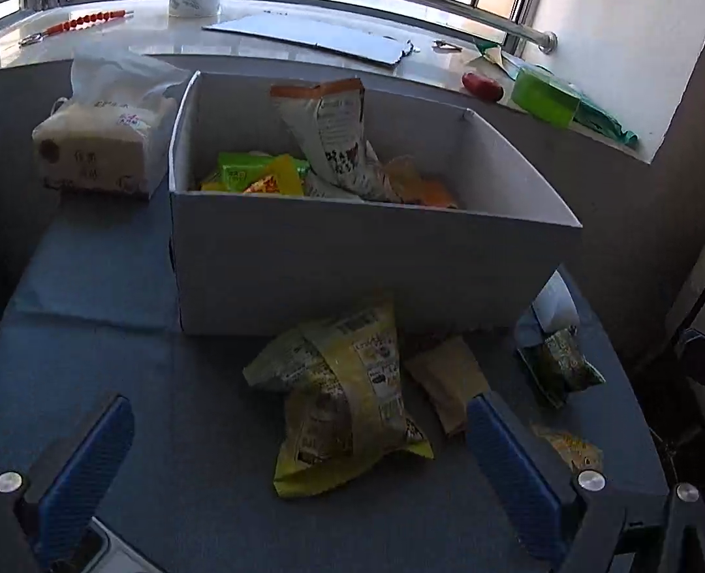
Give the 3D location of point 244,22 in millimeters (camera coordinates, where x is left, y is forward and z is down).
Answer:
(151, 496, -401)

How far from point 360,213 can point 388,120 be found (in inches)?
8.61

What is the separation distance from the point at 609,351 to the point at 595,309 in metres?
0.61

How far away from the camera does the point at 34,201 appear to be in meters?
0.42

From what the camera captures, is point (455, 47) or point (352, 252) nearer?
point (352, 252)

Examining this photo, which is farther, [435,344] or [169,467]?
[435,344]

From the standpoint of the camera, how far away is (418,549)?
0.20 m

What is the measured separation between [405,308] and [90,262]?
256 millimetres

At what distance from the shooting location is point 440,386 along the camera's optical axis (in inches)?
10.69

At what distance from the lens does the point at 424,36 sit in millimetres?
745

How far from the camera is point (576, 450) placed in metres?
0.25

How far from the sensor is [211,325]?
261mm

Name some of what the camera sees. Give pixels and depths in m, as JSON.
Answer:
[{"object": "tissue pack", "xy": [95, 144], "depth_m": 0.297}, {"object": "white box", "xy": [363, 258], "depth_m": 0.239}, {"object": "white-and-black printed packet", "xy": [333, 134], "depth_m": 0.293}]

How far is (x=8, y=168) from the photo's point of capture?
1.229 feet

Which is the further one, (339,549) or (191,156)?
(191,156)

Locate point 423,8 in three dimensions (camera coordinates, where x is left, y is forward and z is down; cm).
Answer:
(-19.6, 80.3, -67.4)

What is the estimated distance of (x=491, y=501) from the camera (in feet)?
0.77

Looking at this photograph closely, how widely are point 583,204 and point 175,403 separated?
2.250ft
